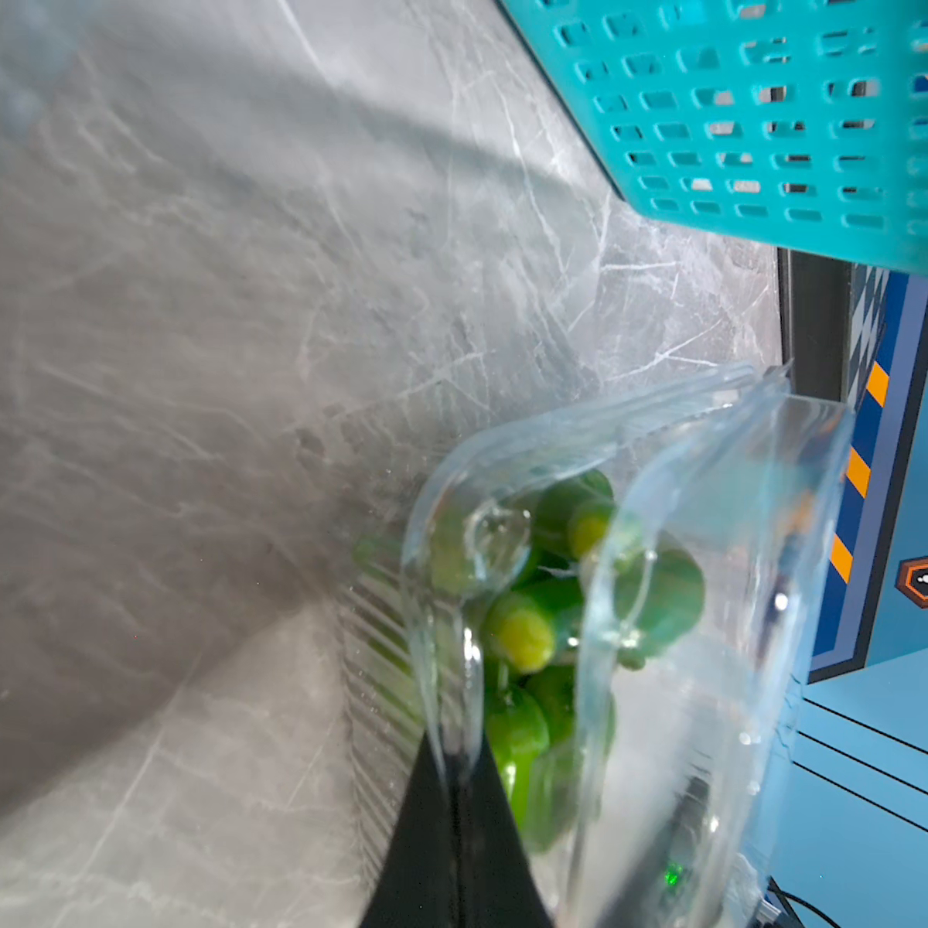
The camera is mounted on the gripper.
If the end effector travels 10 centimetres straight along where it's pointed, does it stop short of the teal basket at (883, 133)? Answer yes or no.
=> no
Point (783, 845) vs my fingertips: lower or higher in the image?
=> lower
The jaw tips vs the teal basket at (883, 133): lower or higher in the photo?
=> lower
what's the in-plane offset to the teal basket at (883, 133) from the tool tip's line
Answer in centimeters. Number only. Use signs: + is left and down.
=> (-8.5, -9.5)
